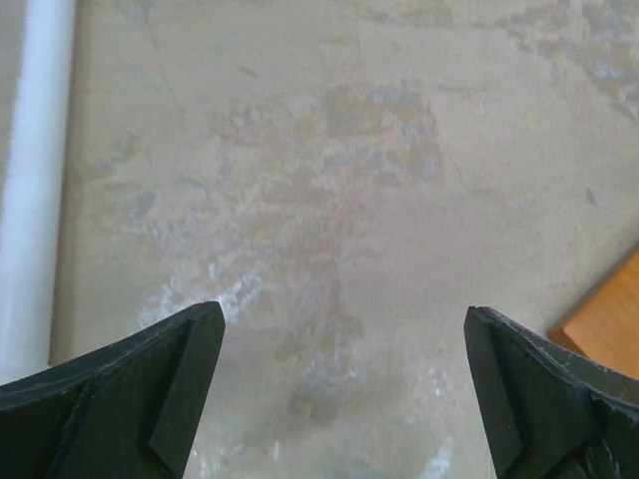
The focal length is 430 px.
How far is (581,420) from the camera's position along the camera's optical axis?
0.069 m

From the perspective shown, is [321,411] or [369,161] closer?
[321,411]

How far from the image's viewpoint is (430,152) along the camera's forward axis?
0.878ft

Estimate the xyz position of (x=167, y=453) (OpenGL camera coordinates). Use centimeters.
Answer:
(-3.9, -5.5, -11.3)

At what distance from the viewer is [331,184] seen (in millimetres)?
261

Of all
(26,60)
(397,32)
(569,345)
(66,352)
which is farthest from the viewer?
(397,32)

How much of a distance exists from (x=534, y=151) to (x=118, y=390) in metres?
0.268

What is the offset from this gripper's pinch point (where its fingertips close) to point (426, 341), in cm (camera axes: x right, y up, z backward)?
(5.0, -2.9, -7.7)

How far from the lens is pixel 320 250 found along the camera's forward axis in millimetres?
245

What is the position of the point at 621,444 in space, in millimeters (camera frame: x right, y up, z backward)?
(44, -30, -57)

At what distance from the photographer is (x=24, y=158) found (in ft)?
0.787

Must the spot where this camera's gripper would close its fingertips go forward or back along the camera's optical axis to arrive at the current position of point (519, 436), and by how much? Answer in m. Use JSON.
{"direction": "back", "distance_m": 0.052}

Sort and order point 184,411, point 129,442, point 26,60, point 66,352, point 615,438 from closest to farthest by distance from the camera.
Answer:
point 615,438
point 129,442
point 184,411
point 66,352
point 26,60

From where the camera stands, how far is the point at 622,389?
0.073 meters

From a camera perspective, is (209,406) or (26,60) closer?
(209,406)

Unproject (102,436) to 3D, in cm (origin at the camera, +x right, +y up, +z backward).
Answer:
(-4.1, -3.8, -8.6)

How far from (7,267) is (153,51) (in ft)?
0.546

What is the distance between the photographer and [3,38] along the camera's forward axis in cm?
30.5

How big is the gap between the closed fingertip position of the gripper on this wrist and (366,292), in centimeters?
9.0

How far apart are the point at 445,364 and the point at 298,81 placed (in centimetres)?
20.2

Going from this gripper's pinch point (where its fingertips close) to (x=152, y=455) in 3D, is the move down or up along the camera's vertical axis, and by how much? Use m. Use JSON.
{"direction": "down", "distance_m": 0.026}

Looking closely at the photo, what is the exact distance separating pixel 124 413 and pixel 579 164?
0.930ft

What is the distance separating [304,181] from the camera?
26.2cm

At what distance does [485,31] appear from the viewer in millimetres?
305

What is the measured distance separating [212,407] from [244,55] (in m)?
0.224

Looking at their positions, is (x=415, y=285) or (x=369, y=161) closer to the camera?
(x=415, y=285)

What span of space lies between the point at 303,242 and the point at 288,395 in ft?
0.271
